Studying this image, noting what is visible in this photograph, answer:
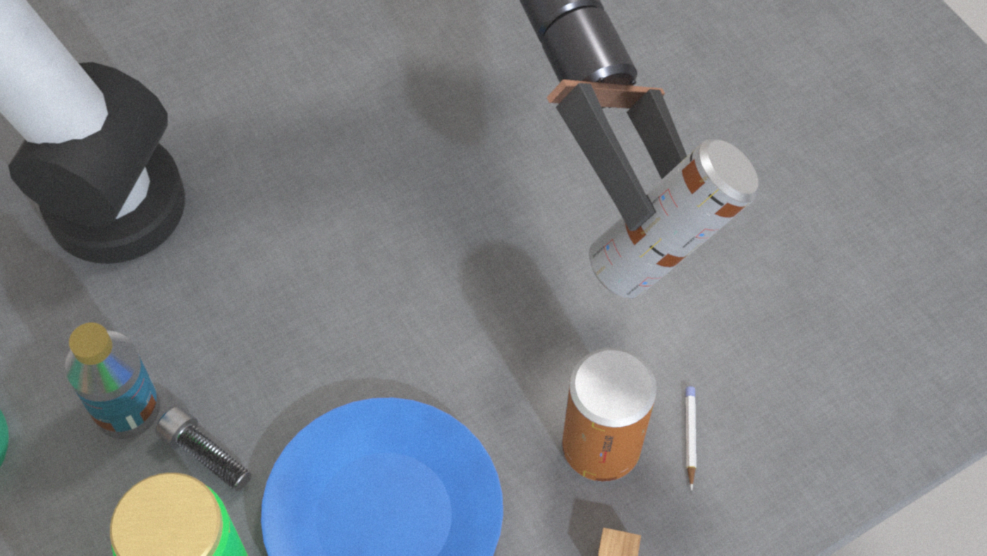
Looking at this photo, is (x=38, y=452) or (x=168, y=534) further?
(x=38, y=452)

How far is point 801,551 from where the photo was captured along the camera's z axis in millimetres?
1088

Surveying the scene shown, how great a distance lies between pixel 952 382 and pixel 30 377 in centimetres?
79.2

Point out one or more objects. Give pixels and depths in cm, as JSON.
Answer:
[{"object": "bolt", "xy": [200, 446], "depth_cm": 110.4}, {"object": "can", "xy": [676, 219], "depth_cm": 93.4}]

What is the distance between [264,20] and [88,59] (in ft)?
0.579

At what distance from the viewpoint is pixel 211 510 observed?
952mm

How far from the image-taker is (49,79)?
3.499ft

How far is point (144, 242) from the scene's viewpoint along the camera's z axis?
1.202 meters

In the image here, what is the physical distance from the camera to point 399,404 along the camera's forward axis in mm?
1126

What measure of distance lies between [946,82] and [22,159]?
86.2 centimetres

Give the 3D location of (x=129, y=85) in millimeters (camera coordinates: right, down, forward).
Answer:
(-308, -163, 1143)

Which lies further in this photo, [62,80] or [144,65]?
[144,65]

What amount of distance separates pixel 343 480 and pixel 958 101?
696 mm

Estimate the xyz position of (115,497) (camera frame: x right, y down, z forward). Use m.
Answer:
(-0.310, 0.179, 1.107)

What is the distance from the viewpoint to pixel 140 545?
0.939 metres

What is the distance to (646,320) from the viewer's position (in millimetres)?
1191

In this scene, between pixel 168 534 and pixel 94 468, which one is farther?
pixel 94 468

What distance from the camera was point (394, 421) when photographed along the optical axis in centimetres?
112.6
